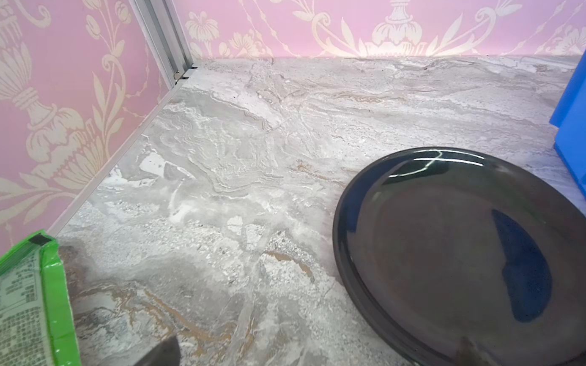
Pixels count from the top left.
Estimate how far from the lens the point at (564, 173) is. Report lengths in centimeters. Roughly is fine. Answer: 20 cm.
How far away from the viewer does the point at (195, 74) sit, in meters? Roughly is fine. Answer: 0.38 m.
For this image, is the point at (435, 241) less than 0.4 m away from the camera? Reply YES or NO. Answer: YES.
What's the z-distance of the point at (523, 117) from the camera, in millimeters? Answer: 249 mm.
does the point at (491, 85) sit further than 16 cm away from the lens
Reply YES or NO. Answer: YES.
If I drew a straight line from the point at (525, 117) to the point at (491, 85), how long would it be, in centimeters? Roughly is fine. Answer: 6 cm.
